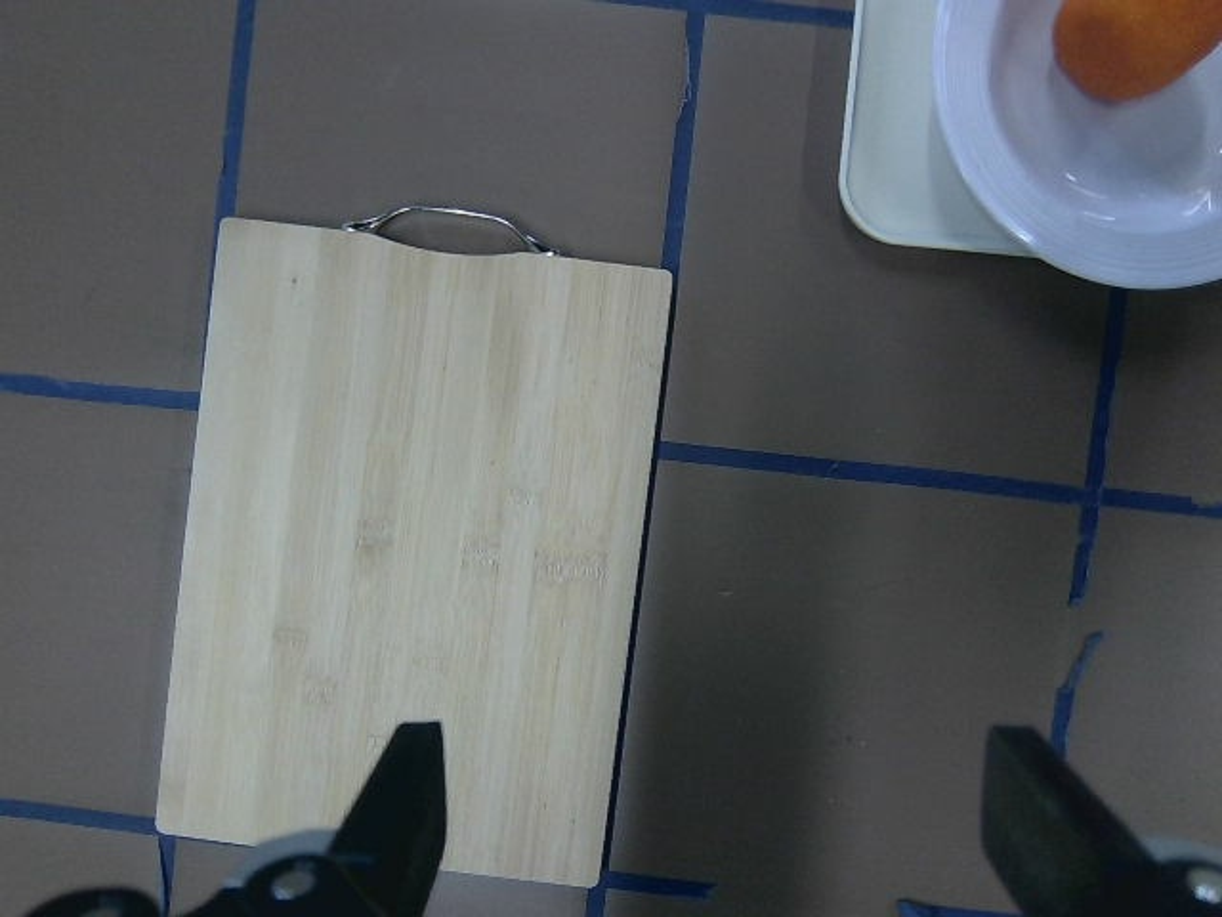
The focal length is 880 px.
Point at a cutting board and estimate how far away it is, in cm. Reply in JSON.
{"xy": [426, 434], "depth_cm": 47.0}
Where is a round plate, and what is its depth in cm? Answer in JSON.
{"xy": [1110, 190], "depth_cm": 47.1}
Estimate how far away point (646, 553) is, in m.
0.479
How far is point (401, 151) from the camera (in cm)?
47.4
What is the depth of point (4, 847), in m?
0.490
